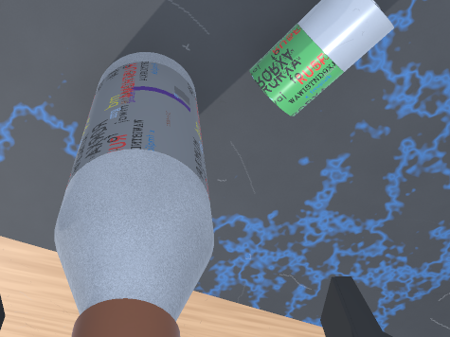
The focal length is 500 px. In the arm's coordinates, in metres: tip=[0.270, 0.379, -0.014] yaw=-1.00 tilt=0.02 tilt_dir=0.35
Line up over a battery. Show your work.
Battery: at (319, 49)
Going straight down, the gripper lands at: (163, 211)
Offset right in the picture ≈ 0.072 m
Offset up in the picture ≈ 0.040 m
Picture right, in the arm's axes = (cos(yaw), sin(yaw)) = (cos(-1.00), sin(-1.00)) = (0.540, -0.841)
Picture up, in the arm's axes = (-sin(yaw), cos(yaw)) = (0.841, 0.540)
Move = offset right × picture right + offset up × picture up = 0.072 × (0.540, -0.841) + 0.040 × (0.841, 0.540) = (0.073, -0.039) m
Goal = tip + move = (0.270, 0.379) + (0.073, -0.039) = (0.343, 0.340) m
Length of the move = √(0.073² + (-0.039)²) = 0.083 m
Lined up already (within 0.02 m)? 0.083 ≥ 0.02, so no
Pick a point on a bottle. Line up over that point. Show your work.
Bottle: at (136, 203)
Going straight down, the gripper lands at: (163, 211)
Offset right in the picture ≈ -0.008 m
Offset up in the picture ≈ 0.023 m
Picture right, in the arm's axes = (cos(yaw), sin(yaw)) = (cos(-1.00), sin(-1.00)) = (0.540, -0.841)
Picture up, in the arm's axes = (-sin(yaw), cos(yaw)) = (0.841, 0.540)
Move = offset right × picture right + offset up × picture up = -0.008 × (0.540, -0.841) + 0.023 × (0.841, 0.540) = (0.015, 0.019) m
Goal = tip + move = (0.270, 0.379) + (0.015, 0.019) = (0.285, 0.398) m
Length of the move = √(0.015² + 0.019²) = 0.024 m
Lined up already (within 0.02 m)? 0.024 ≥ 0.02, so no
